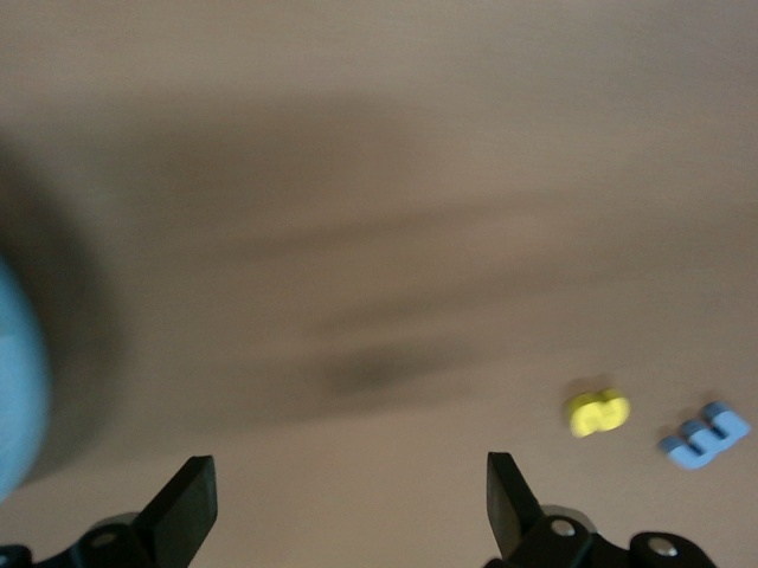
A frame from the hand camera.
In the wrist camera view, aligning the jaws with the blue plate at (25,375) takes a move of 12.6 centimetres to the left and 2.8 centimetres up.
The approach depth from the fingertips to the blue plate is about 1.1 centimetres.
